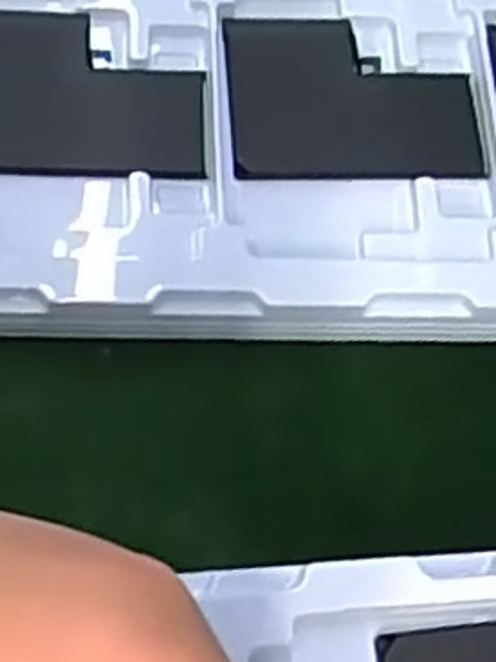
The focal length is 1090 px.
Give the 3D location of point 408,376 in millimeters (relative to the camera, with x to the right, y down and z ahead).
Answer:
(54, 15, 376)

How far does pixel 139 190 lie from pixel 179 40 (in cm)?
6.6

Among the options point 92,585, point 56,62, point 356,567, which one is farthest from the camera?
point 56,62

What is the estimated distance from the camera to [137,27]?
1.312ft

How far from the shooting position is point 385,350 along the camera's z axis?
0.378 metres

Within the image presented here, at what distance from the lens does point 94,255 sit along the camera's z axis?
357 millimetres

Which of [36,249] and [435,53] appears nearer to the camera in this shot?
[36,249]

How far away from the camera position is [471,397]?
37.7 cm

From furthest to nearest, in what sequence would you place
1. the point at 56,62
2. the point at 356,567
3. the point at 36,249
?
the point at 56,62 → the point at 36,249 → the point at 356,567

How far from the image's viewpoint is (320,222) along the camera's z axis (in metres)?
0.376

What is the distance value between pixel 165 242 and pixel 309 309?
0.173ft

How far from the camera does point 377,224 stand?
0.377m

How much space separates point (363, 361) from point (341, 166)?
0.071m

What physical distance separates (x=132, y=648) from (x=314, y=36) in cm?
29.4

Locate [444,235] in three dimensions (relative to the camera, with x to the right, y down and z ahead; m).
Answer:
(0.067, -0.033, 0.377)

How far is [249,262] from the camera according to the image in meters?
0.362

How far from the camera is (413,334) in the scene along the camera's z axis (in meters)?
0.376

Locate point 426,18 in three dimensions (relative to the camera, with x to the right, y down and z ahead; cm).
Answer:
(6.7, -11.8, 41.6)

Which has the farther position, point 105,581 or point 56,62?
point 56,62

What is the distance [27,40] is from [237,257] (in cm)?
11.8

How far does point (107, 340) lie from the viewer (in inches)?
14.43

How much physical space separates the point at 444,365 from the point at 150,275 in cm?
10.7

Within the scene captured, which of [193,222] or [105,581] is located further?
[193,222]
